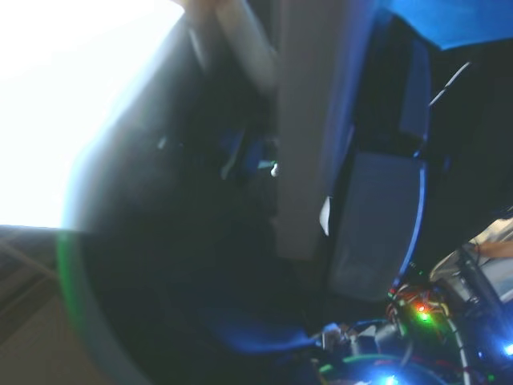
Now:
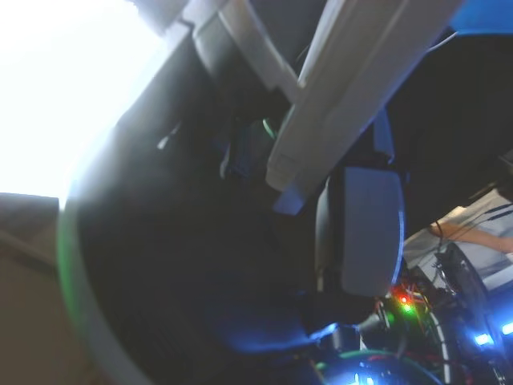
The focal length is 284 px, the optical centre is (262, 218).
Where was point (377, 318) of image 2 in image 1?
[393, 328]
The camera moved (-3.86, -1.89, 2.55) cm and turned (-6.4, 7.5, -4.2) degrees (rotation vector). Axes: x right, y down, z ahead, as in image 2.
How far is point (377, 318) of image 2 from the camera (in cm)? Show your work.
Same point in image 1: (393, 328)
Lens distortion: too large to triangulate
Estimated depth ≈ 36.8 cm
